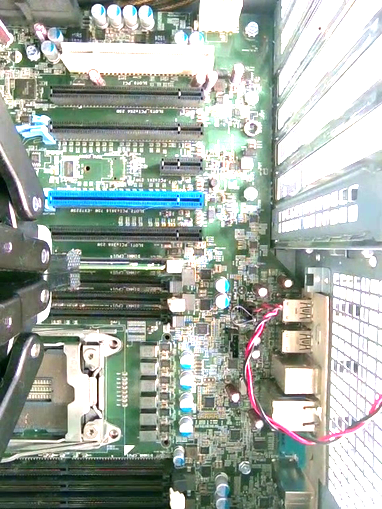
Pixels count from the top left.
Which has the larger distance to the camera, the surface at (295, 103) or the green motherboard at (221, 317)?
The green motherboard at (221, 317)
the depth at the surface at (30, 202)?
8.6 cm
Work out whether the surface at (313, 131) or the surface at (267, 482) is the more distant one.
The surface at (267, 482)
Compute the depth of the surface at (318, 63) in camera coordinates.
13.2 cm
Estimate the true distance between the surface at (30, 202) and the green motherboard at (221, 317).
13.7 cm
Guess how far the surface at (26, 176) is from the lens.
8.4 cm
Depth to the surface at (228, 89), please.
19.1 cm
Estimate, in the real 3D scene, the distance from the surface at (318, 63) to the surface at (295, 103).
2.7 cm
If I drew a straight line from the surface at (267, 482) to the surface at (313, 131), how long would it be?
20.9 cm
